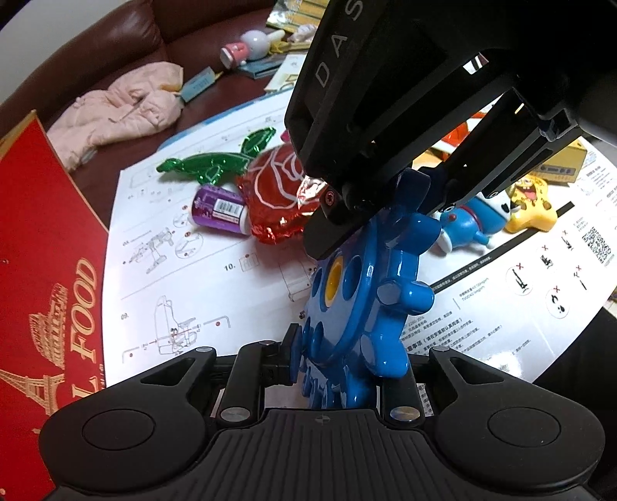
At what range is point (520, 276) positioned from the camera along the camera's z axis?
216 millimetres

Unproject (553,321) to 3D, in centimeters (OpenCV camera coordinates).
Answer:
(20.5, 5.2, 18.8)

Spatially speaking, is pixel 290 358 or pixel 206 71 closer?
pixel 290 358

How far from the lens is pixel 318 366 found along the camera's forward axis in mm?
111

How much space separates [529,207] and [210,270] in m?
0.320

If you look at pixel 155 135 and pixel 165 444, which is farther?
pixel 155 135

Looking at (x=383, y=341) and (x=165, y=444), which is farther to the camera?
(x=383, y=341)

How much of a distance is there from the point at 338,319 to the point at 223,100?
27.29 inches

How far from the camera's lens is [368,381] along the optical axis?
0.285ft

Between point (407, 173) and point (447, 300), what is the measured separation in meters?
0.164

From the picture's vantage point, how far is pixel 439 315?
21.2 centimetres

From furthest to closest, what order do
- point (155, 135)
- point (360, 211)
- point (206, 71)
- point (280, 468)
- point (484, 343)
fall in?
1. point (206, 71)
2. point (155, 135)
3. point (484, 343)
4. point (360, 211)
5. point (280, 468)

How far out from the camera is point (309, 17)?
27.81 inches

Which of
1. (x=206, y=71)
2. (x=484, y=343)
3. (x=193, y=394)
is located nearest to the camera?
(x=193, y=394)

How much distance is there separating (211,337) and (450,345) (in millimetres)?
193

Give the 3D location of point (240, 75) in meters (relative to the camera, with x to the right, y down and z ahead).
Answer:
(-0.221, -0.523, 0.664)

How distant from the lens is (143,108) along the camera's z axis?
547 mm

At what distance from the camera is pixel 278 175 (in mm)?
219

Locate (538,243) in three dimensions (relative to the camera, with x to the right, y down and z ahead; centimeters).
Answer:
(22.0, -1.9, 23.0)

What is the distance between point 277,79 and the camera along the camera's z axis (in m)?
0.540

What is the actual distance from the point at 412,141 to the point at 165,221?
0.330m

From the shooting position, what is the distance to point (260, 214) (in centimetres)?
20.9

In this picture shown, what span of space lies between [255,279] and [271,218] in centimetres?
7.0
